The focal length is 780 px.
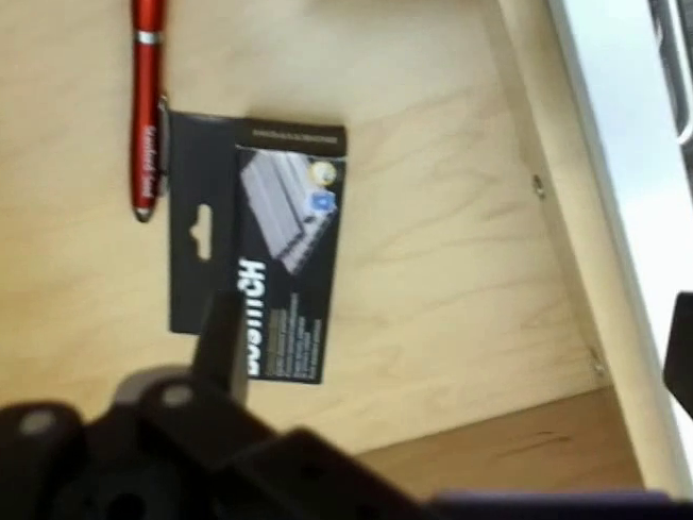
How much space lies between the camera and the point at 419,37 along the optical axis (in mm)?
297

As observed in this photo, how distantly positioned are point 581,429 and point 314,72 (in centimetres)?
20.8

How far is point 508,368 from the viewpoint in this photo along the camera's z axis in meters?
0.37

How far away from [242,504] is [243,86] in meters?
0.24

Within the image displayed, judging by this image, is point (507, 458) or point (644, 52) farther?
point (507, 458)

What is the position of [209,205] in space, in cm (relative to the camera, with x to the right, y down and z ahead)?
(-5.9, -2.3, 33.2)

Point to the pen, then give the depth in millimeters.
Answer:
[146, 48], 288 millimeters

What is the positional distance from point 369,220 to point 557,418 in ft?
0.45

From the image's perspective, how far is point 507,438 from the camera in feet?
1.25

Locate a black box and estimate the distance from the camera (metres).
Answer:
[272, 239], 0.305 metres

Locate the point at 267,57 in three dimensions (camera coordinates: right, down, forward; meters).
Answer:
(-0.031, -0.079, 0.301)

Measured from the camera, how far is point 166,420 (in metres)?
0.11

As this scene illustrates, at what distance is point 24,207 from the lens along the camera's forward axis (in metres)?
0.34

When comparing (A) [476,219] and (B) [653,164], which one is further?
(A) [476,219]

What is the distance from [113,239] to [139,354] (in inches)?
2.49

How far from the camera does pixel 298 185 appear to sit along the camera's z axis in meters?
0.29

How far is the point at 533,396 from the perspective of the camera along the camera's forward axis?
0.38 metres

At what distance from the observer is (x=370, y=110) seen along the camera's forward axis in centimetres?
31.2

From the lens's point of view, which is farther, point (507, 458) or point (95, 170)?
point (507, 458)
